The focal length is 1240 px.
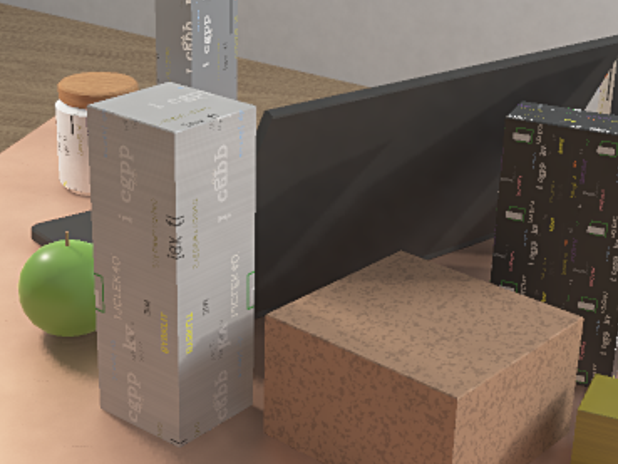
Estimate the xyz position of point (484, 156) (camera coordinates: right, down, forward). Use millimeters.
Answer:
(132, -57, 929)

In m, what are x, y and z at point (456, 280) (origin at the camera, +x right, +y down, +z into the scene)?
(0.093, 0.031, 0.784)

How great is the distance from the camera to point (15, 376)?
824 mm

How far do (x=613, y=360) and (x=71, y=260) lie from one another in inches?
14.54

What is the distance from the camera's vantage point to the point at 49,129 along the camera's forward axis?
128.3 cm

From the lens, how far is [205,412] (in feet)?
2.492

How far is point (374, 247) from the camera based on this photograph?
93.4 centimetres

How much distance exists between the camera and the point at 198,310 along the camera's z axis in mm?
728

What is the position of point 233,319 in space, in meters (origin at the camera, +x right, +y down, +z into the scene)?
(-0.046, 0.053, 0.757)

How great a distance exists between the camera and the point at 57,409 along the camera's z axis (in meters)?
0.788

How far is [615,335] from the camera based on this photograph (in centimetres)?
80.6

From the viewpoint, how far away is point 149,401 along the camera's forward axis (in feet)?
2.474

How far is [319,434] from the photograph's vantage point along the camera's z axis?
2.404 ft
